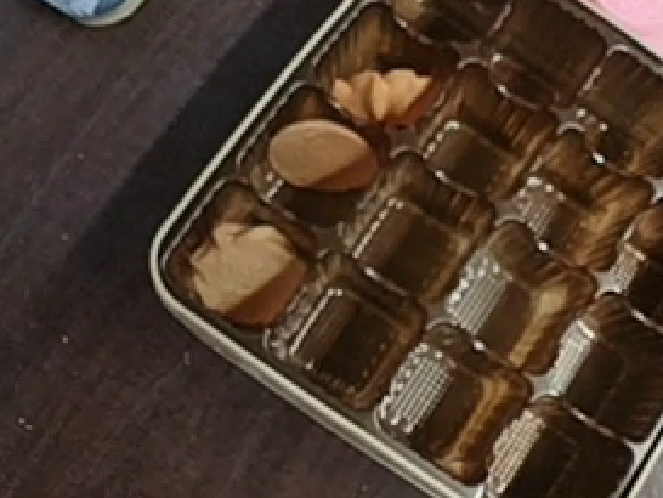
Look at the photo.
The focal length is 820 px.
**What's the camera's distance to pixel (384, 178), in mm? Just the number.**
288

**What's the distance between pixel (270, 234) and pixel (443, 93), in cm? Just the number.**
8.0

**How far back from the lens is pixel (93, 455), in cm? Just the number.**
30.4

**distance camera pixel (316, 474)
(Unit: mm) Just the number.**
306

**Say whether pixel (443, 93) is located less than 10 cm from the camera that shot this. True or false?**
False

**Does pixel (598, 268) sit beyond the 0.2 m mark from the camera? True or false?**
True

